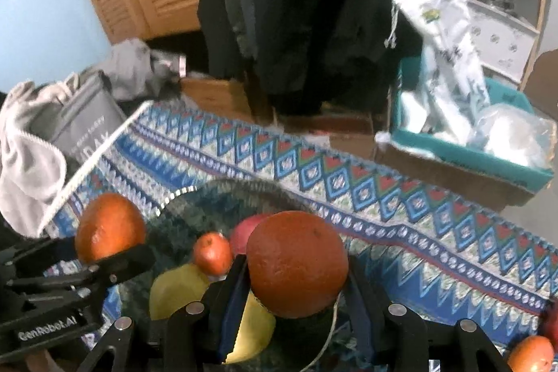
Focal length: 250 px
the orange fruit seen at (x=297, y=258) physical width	4.0cm
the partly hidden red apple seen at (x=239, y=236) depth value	22.1cm
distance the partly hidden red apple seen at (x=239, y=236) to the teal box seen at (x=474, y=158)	37.8cm
